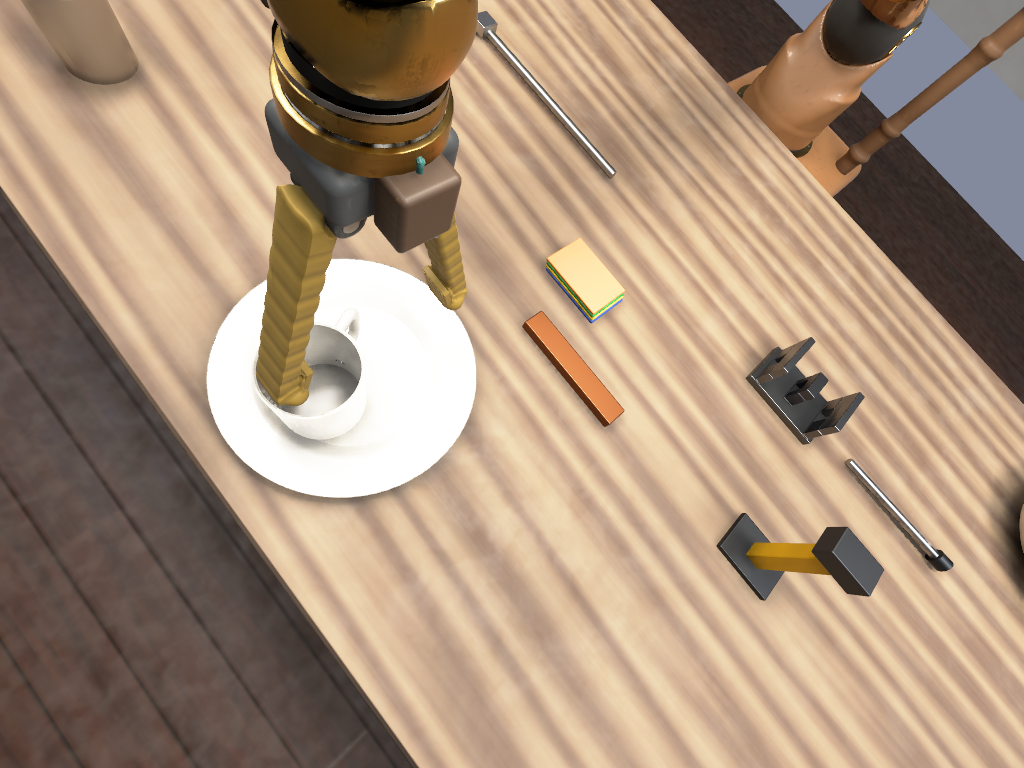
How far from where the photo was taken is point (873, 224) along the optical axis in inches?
87.32

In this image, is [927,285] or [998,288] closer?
[927,285]

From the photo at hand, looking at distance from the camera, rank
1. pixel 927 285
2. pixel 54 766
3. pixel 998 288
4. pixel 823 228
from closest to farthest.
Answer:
pixel 823 228 → pixel 54 766 → pixel 927 285 → pixel 998 288

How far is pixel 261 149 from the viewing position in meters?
0.525

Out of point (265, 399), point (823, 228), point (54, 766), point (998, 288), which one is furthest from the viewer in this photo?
point (998, 288)

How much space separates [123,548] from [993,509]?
1.662m

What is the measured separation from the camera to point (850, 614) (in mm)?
545

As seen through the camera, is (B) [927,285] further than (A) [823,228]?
Yes

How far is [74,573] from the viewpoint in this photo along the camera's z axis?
967mm

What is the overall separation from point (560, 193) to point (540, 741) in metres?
0.648

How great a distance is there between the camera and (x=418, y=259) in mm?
536

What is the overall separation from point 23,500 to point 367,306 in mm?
1104

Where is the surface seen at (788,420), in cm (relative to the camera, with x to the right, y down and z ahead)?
(37.8, 5.0, 60.2)

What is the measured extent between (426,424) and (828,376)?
0.605 metres

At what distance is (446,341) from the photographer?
0.495 meters

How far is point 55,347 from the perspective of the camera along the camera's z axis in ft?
3.578

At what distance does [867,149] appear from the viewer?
37.45 inches

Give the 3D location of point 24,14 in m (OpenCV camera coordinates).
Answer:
(-0.550, -0.417, 0.497)

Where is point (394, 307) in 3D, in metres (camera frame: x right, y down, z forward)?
(-0.132, -0.086, 0.496)

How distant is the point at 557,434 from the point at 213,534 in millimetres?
991

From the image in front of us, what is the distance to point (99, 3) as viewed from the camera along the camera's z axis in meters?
0.446

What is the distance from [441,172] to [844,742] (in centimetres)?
70.1
